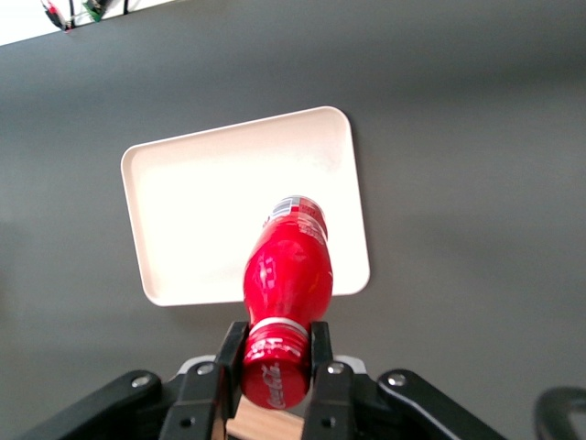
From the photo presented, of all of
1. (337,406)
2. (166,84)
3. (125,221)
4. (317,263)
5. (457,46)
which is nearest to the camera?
(337,406)

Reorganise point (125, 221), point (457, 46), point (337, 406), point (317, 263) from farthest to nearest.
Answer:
point (125, 221) → point (457, 46) → point (317, 263) → point (337, 406)

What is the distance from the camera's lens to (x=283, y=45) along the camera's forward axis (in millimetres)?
481

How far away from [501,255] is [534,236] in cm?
4.4

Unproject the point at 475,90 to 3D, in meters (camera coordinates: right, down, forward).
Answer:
(0.220, -0.161, 0.432)

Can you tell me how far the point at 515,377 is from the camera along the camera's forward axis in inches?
17.97

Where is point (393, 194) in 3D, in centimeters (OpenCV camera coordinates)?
(12.7, -3.4, 46.8)

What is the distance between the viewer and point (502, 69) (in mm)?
423

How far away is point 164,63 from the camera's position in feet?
1.721

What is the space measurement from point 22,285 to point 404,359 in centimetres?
66.8

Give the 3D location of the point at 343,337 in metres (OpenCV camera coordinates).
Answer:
(0.067, 0.168, 0.505)

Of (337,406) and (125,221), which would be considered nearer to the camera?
(337,406)

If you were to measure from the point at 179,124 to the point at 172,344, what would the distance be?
13.77 inches

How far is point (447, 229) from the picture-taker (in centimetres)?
45.7

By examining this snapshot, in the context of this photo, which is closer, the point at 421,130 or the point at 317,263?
the point at 317,263

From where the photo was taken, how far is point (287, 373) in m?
0.121

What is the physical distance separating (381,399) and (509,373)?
1.518ft

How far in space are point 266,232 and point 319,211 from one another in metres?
0.063

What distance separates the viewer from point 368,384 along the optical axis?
0.350 ft

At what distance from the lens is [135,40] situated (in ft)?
1.745

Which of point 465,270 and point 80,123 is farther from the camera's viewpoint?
point 80,123

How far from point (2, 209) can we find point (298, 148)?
1.813 feet

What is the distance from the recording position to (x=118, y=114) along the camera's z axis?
21.71 inches
